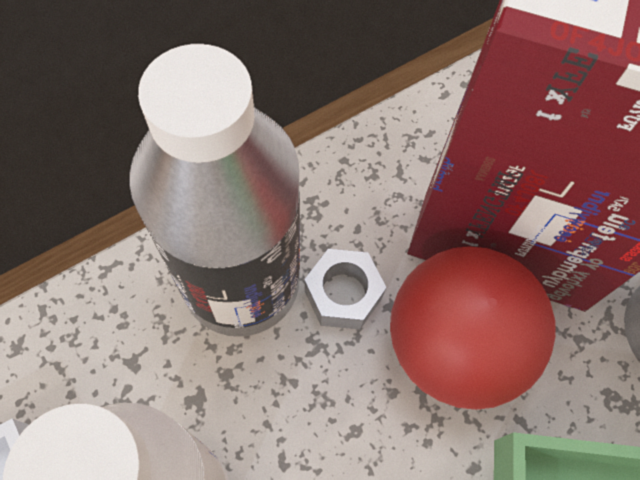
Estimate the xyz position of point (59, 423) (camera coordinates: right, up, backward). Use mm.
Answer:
(-60, -42, -153)

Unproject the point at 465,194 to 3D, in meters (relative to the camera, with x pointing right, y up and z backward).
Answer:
(0.056, 0.018, -0.255)

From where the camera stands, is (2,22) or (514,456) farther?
(2,22)

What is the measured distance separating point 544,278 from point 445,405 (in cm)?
7.2

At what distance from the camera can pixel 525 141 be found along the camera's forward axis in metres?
0.214

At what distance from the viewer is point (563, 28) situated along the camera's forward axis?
0.176 m

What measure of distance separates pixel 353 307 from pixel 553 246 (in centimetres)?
8.8

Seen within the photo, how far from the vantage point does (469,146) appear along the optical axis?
0.226m

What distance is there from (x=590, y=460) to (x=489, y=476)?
0.043 metres

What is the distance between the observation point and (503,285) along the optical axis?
0.248 metres

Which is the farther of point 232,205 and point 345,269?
point 345,269

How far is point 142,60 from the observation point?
0.750 meters

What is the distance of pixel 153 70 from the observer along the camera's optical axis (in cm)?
17.9

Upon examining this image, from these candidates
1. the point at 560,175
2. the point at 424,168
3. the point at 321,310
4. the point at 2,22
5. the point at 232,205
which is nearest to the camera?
the point at 232,205

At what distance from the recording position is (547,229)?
0.846 ft

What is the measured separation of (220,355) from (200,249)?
0.106 m

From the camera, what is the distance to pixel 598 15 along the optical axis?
0.178 metres
